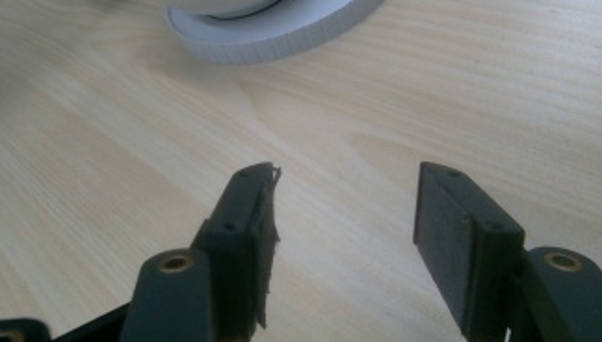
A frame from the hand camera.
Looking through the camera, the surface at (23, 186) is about 0.239 meters away.
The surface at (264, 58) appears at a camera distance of 0.238 meters.
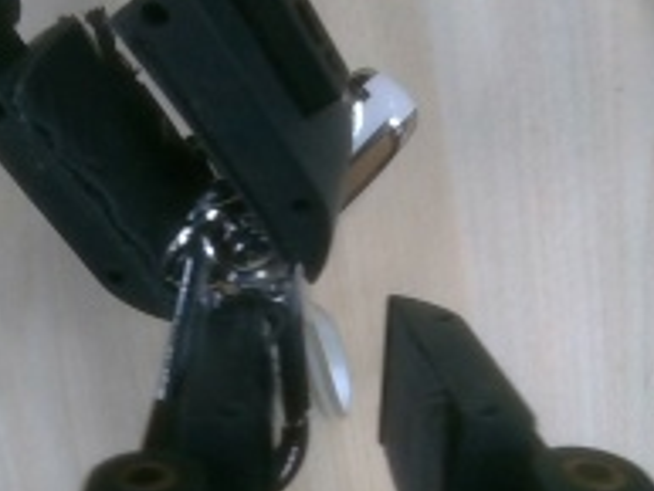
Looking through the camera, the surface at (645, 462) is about 0.217 meters away.
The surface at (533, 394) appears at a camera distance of 0.215 meters.
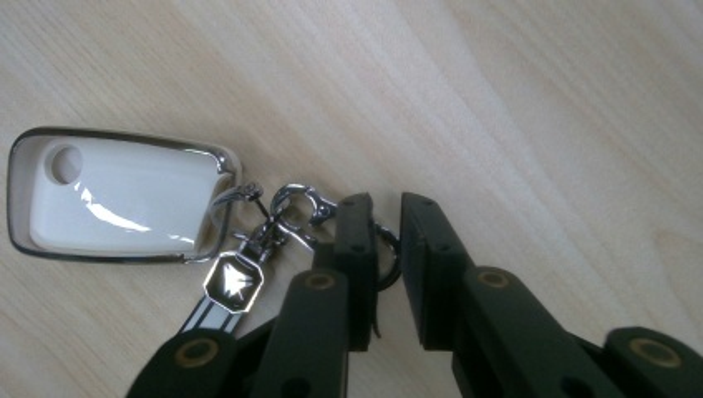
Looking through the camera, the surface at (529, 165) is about 0.125 meters away.
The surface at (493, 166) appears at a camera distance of 0.125 meters.
